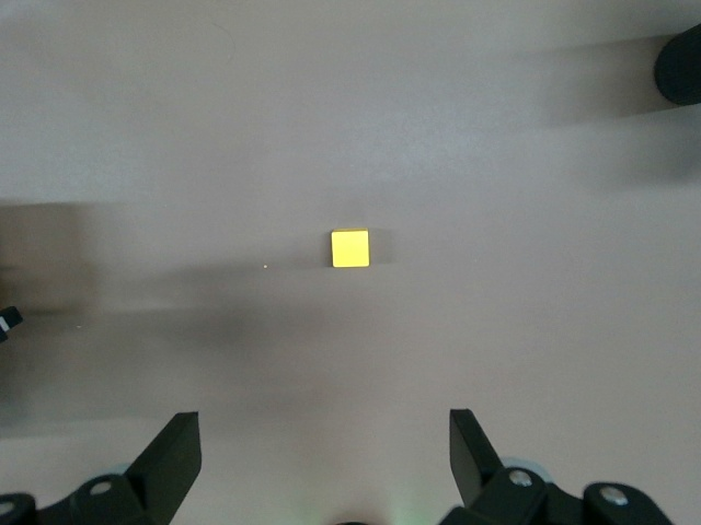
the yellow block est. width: 0.049 meters
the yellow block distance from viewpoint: 0.576 meters
